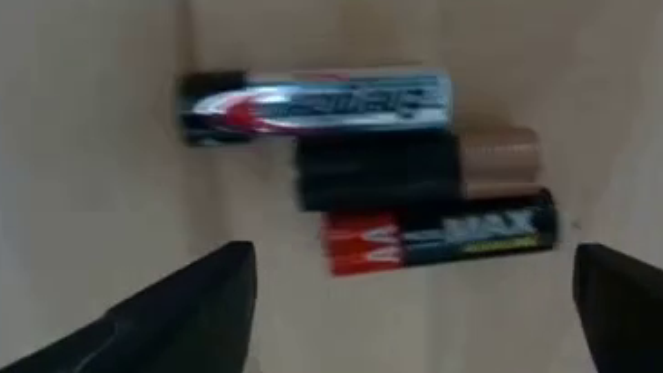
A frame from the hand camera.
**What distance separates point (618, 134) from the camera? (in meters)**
about 0.13 m

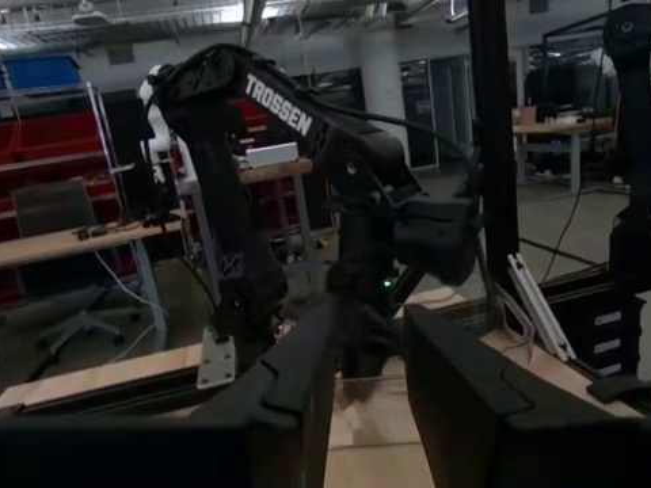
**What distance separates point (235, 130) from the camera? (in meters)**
about 0.53 m

